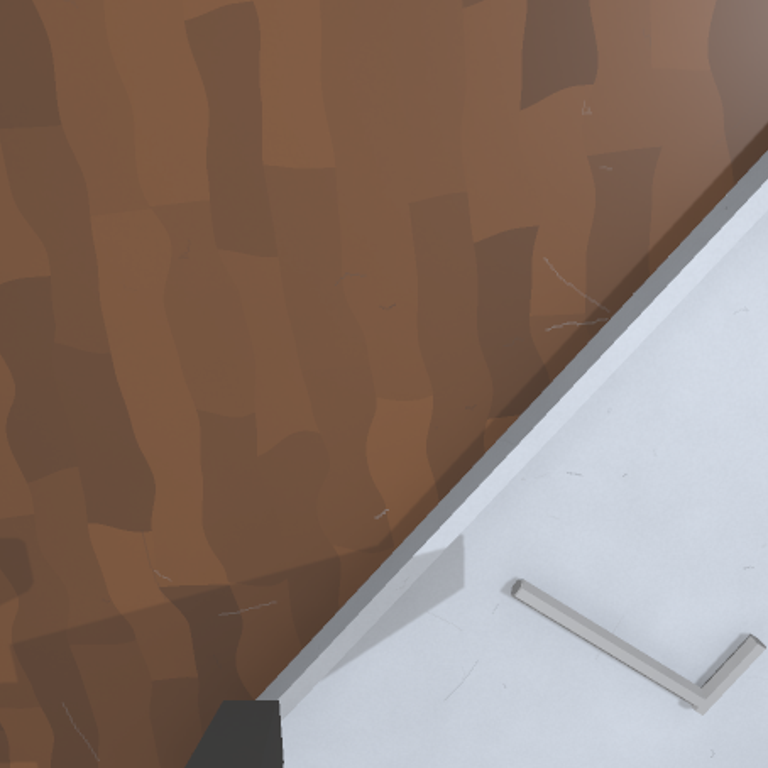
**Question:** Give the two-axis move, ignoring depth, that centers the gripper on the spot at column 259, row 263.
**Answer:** Adjust 0.058 metres to the left and 0.040 metres up.

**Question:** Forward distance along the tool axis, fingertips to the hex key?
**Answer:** 0.085 metres forward.

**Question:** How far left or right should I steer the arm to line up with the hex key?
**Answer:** Should be 0.027 metres to the right.

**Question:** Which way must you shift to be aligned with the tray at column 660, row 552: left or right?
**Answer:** For the tray, it's right.

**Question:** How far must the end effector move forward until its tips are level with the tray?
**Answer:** 0.091 metres in the pointing direction.

